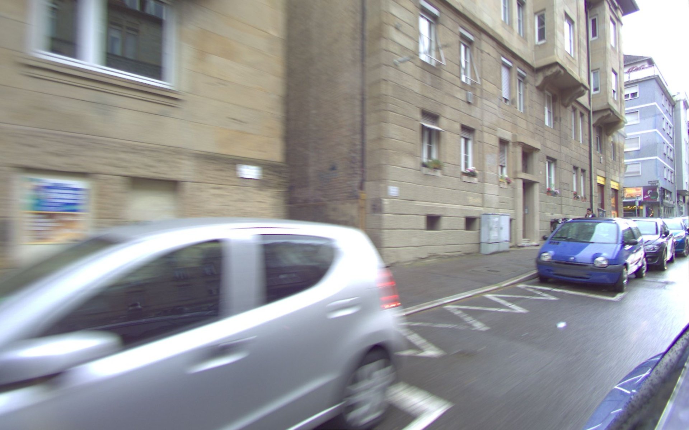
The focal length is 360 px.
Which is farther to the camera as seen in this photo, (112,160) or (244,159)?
(244,159)

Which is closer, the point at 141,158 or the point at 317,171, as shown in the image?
the point at 141,158

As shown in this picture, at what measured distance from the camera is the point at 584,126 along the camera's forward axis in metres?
21.0

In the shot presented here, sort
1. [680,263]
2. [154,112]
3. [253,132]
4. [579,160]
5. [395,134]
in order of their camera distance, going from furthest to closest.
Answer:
[579,160]
[680,263]
[395,134]
[253,132]
[154,112]

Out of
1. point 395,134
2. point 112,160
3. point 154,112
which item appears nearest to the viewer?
point 112,160

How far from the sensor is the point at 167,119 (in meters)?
5.78

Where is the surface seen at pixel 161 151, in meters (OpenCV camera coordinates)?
(-2.81, -0.91, 5.61)

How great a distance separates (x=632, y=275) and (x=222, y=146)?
9.76m

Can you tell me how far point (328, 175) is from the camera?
35.5 ft

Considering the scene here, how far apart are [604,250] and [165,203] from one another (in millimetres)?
8332

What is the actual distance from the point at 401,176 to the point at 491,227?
448cm

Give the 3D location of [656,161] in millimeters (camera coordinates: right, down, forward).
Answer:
(33321, -4969, 37501)

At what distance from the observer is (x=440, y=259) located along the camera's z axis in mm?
10410

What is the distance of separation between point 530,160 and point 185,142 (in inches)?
567

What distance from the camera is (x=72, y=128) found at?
496 centimetres

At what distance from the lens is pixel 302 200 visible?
11880mm

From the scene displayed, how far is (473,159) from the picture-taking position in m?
12.5

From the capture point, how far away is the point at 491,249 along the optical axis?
11987 mm

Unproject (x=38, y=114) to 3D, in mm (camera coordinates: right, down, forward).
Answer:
(-4023, -1242, 4751)

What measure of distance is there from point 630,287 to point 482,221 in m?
5.12

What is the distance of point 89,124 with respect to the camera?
510 cm

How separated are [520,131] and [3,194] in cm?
1531

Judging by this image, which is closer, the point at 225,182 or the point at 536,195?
the point at 225,182
